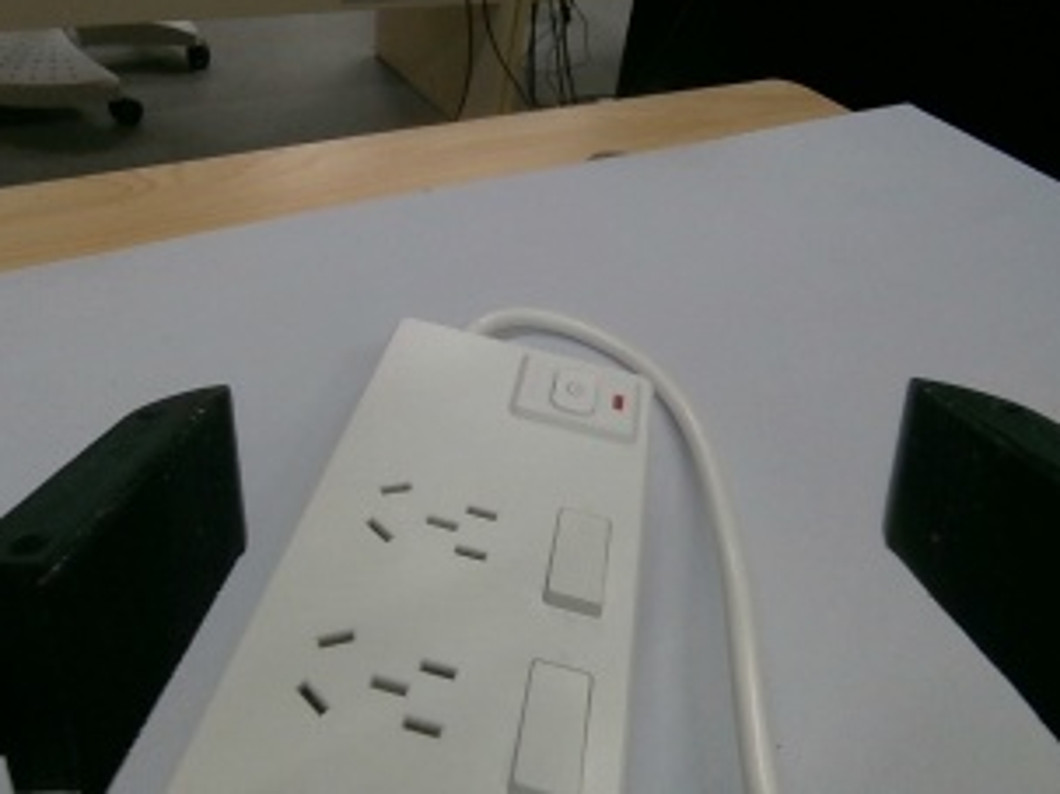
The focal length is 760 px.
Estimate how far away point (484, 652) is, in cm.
16.9
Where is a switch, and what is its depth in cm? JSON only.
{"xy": [557, 697], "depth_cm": 16.3}
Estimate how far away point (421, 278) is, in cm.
30.9
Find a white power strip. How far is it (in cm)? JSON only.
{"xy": [428, 676], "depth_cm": 16.3}
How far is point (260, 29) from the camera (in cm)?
208.8
